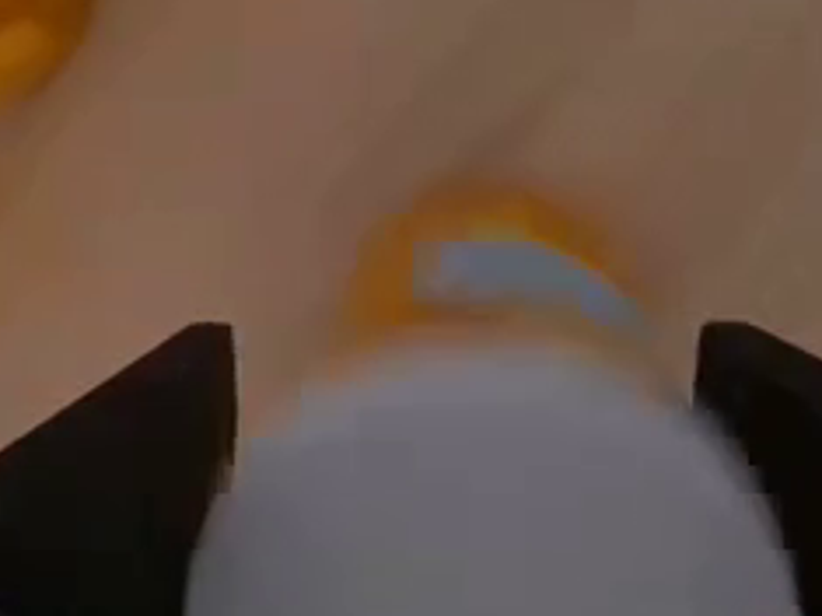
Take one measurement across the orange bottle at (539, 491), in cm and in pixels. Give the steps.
Real size ≈ 4.1 cm
Edges: (225, 491), (760, 491)
Apparent size = 760 - 225 = 535 px
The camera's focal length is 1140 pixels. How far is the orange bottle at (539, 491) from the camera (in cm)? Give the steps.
Distance = focal length · real size / apparent size = 1140 · 4.1 / 535 = 8.7 cm
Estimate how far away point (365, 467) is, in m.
0.088
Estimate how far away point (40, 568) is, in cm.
6.3
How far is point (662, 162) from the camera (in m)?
0.135
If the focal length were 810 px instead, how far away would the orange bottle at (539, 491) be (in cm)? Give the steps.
Distance = focal length · real size / apparent size = 810 · 4.1 / 535 = 6.2 cm
